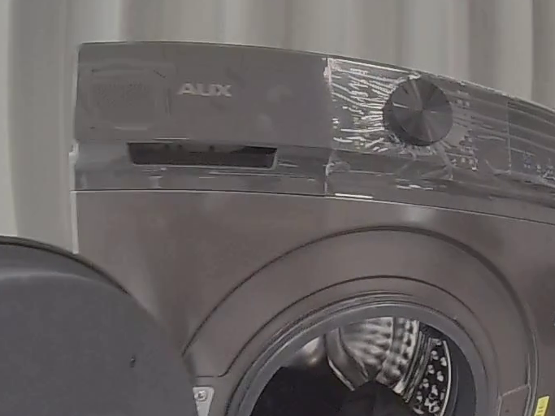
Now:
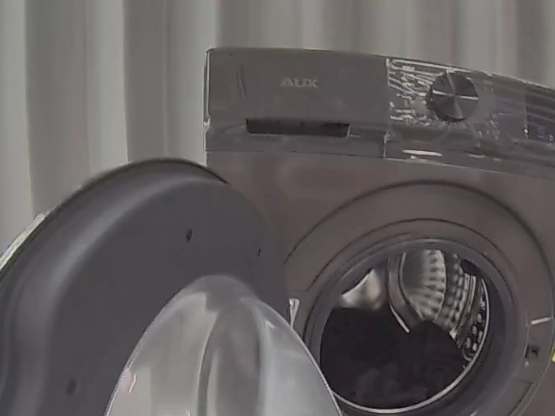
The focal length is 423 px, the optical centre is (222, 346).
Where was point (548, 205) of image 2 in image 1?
[530, 252]
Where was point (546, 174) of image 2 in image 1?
[528, 214]
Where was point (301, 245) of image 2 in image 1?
[212, 318]
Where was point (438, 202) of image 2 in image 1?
[397, 254]
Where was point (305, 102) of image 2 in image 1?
[214, 118]
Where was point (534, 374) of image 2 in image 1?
out of view
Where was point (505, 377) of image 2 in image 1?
out of view
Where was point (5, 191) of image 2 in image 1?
out of view
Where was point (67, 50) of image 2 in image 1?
out of view
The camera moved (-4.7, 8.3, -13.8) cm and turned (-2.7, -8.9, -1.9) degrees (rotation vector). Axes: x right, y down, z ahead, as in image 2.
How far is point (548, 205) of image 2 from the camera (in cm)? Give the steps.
Same point in image 1: (530, 252)
Lens distortion: too large to triangulate
Estimated depth ≈ 45.9 cm
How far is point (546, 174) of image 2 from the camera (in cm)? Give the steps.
Same point in image 1: (528, 214)
Lens distortion: too large to triangulate
Estimated depth ≈ 44.3 cm
